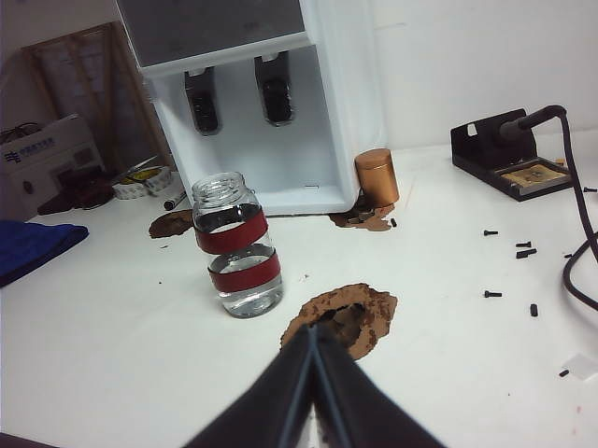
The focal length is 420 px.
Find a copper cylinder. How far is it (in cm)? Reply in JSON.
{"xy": [372, 163], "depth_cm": 53.1}
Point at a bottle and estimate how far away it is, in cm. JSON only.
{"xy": [229, 219], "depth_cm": 36.0}
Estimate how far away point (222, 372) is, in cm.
34.1
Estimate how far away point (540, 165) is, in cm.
53.0
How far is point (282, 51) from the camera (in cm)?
48.4
